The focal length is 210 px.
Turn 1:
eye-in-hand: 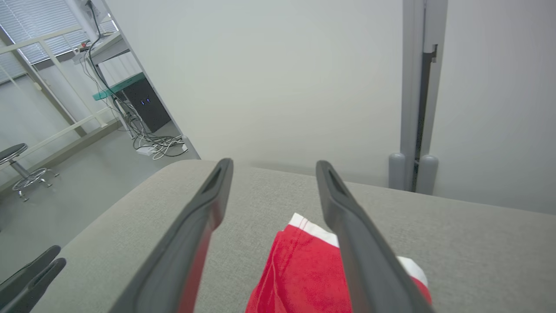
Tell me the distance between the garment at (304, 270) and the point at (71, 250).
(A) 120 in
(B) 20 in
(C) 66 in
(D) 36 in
(B)
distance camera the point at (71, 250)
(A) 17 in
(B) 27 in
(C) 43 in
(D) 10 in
(A)
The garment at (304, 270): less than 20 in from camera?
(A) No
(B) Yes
(B)
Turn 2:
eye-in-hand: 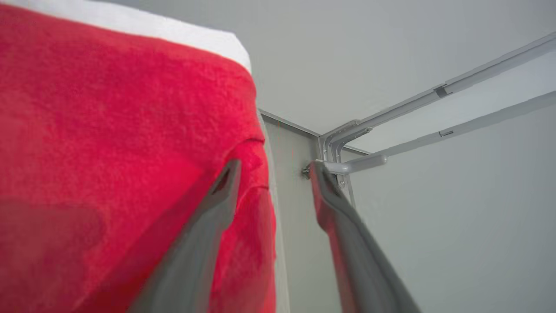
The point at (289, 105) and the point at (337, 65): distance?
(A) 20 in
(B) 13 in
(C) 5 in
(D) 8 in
(D)
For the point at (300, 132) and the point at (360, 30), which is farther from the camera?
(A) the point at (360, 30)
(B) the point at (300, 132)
(B)
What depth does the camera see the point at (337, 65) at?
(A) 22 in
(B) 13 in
(A)
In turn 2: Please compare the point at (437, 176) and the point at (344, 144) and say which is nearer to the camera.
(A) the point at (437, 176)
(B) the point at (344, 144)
(A)
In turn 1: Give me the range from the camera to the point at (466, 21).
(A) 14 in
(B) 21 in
(A)
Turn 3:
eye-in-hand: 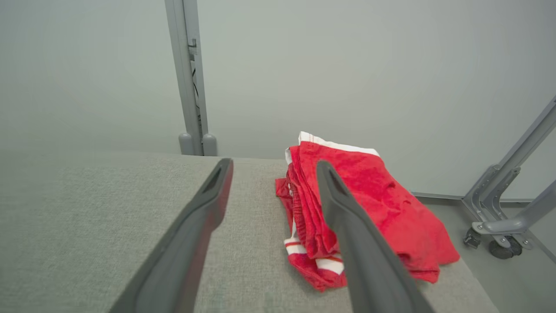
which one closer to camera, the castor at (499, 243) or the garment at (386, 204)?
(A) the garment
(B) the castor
(A)
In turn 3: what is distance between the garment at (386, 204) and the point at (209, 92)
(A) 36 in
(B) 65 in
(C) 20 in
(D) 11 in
(C)
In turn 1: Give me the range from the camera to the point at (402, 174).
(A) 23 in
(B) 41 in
(A)
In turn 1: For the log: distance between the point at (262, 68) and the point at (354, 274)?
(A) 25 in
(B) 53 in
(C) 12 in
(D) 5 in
(A)
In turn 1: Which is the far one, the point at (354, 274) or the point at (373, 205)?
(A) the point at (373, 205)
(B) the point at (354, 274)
(A)
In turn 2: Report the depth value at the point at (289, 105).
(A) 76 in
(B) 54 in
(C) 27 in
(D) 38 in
(C)
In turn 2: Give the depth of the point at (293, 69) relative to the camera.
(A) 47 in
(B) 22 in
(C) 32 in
(B)
